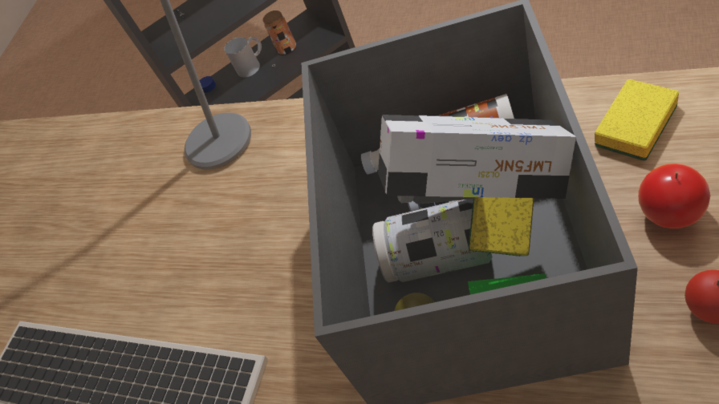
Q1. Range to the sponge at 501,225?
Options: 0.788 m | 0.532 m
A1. 0.788 m

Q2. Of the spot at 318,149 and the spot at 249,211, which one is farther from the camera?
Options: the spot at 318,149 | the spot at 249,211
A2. the spot at 249,211

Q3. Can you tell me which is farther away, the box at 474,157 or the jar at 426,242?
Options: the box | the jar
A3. the jar

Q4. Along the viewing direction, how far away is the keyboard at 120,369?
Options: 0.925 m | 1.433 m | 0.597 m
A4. 0.925 m

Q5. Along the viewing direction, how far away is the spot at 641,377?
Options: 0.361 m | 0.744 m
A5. 0.744 m

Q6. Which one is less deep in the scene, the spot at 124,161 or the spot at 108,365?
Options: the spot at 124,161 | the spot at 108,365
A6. the spot at 108,365

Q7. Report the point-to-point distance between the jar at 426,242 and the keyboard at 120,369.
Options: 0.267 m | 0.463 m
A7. 0.463 m

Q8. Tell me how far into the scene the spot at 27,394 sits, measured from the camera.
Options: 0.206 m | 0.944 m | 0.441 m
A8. 0.944 m

